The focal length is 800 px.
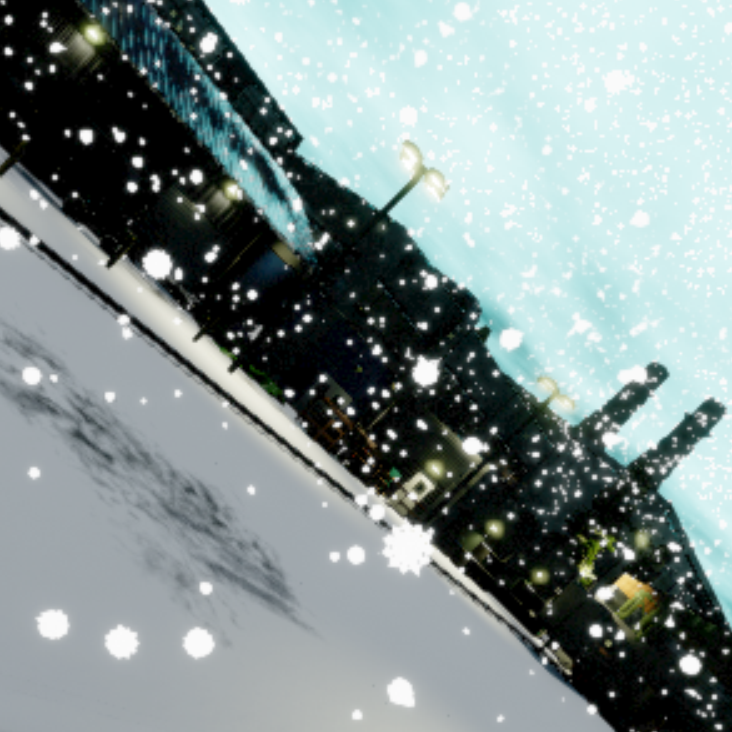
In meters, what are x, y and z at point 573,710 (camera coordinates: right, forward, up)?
(8.90, 32.54, -14.83)

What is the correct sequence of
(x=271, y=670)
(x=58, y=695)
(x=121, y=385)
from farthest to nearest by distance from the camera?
(x=121, y=385) > (x=271, y=670) > (x=58, y=695)

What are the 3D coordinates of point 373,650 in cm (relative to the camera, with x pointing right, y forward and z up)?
(12, 1293, -485)

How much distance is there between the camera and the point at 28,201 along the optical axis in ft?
74.6

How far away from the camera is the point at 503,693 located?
2072 cm

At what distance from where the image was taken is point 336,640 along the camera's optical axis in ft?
38.0

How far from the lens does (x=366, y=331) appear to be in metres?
42.5

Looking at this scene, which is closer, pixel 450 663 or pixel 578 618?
pixel 450 663

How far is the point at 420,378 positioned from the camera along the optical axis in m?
5.46

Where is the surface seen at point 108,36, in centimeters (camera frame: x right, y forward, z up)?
(-927, 3079, 1145)

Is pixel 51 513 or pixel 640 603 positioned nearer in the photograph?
pixel 51 513

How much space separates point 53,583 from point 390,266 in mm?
35890

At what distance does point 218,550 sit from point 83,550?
11.8ft

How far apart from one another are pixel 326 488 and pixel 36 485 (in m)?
19.1

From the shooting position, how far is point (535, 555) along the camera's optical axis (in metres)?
47.6

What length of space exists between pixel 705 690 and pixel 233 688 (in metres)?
50.0

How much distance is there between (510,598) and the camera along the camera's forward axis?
46213 mm

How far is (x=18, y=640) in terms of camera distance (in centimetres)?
512

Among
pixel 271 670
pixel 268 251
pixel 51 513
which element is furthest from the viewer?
pixel 268 251

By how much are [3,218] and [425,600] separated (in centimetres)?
1514

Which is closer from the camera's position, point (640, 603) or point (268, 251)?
point (268, 251)

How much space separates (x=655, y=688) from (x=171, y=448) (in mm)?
45694

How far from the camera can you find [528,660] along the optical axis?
114 ft
